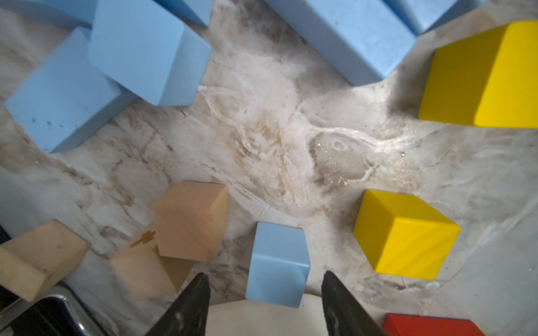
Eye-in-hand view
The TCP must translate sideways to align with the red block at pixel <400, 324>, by 9.3 cm right.
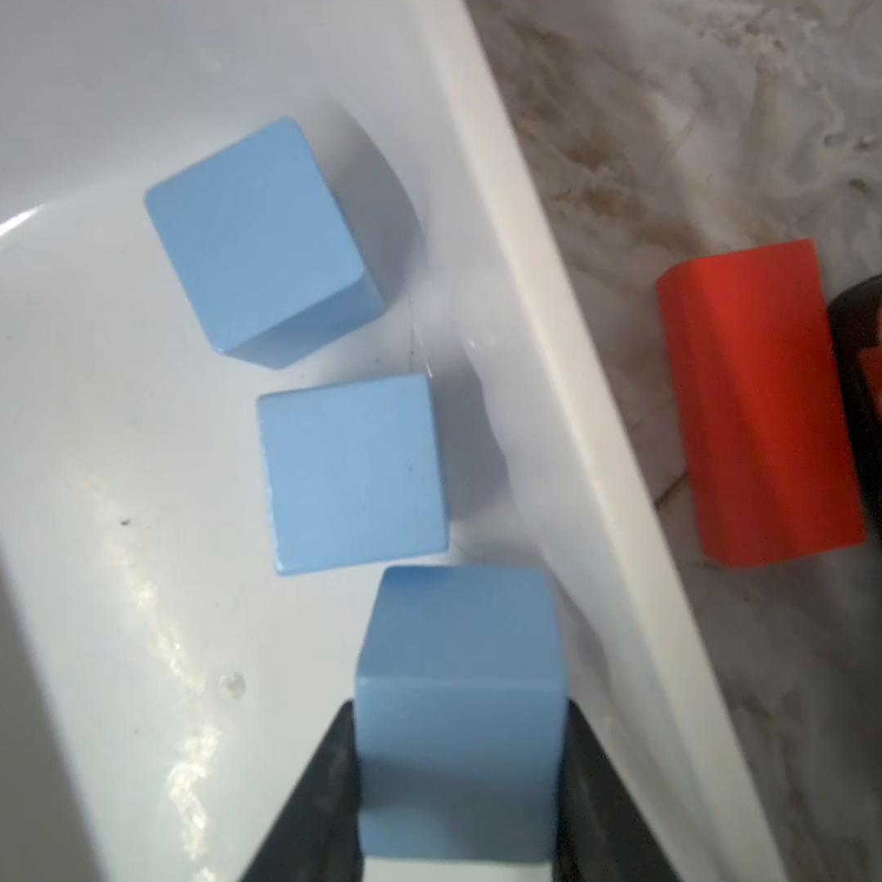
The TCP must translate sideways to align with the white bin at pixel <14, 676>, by 9.8 cm left.
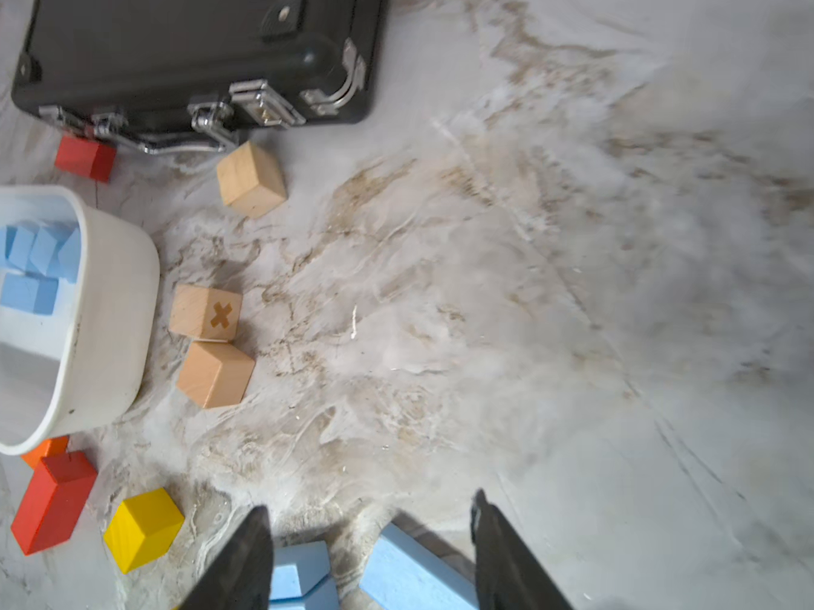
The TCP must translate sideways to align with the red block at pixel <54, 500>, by 23.3 cm left.
